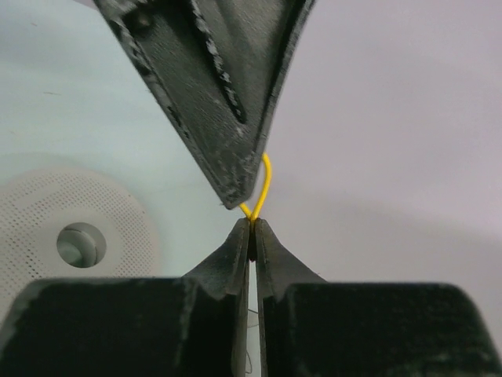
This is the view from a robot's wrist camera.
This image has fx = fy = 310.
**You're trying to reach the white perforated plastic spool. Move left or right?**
left

